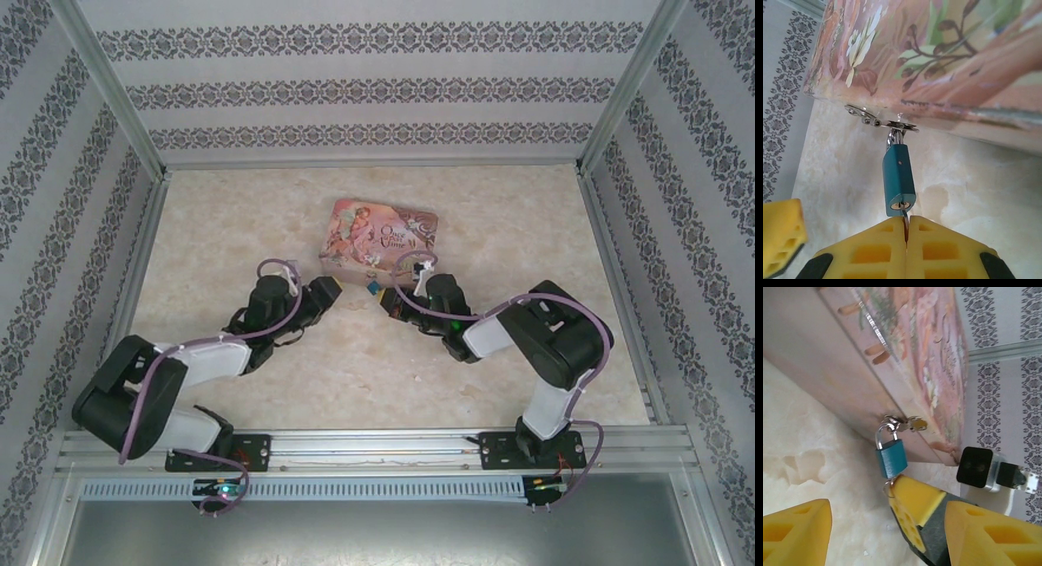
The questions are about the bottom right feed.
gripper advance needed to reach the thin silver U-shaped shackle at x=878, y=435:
3.6 inches
